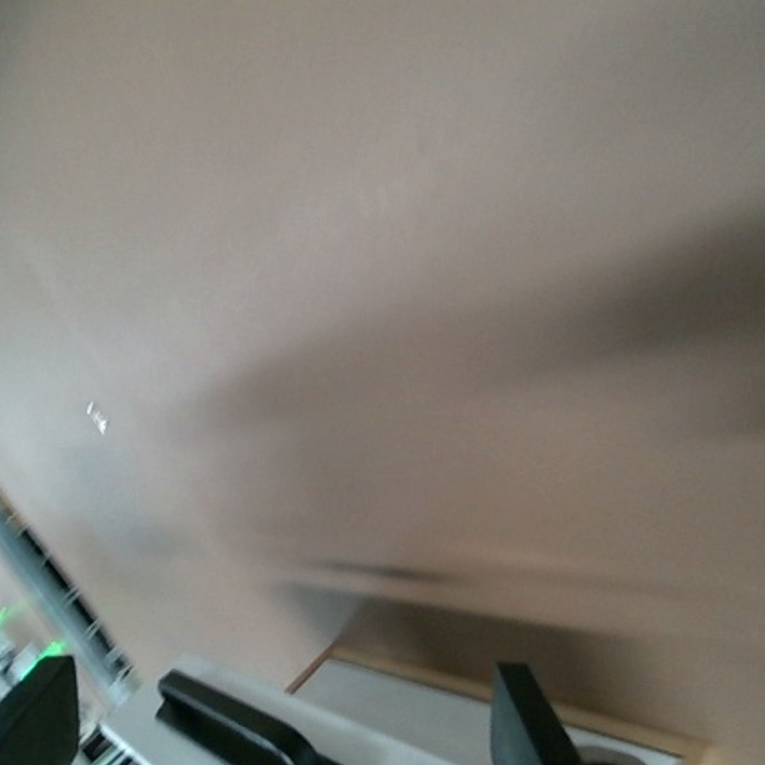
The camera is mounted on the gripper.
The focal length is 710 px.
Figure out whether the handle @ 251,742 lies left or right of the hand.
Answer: left
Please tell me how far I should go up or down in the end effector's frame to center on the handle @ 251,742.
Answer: down by 5.6 inches
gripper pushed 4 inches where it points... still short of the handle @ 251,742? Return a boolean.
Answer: true
